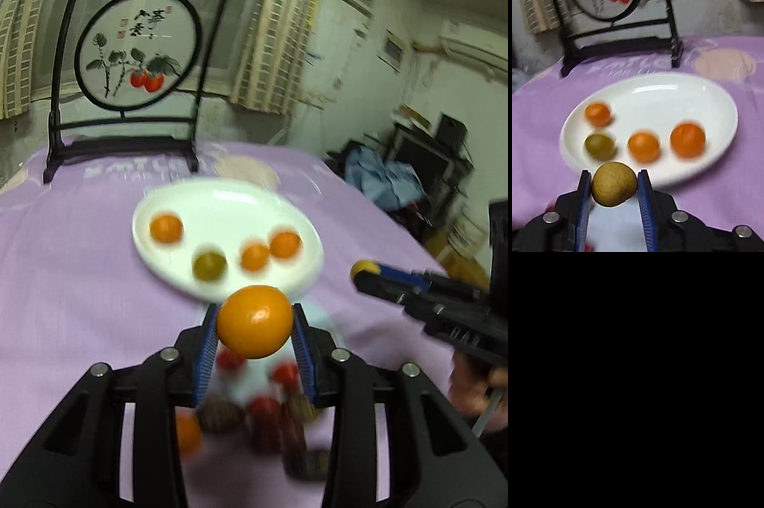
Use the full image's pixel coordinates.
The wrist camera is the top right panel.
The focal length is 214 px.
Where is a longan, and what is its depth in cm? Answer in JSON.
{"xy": [615, 184], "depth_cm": 11.1}
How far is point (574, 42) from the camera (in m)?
0.670
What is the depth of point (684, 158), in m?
0.239
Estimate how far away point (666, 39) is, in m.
0.530
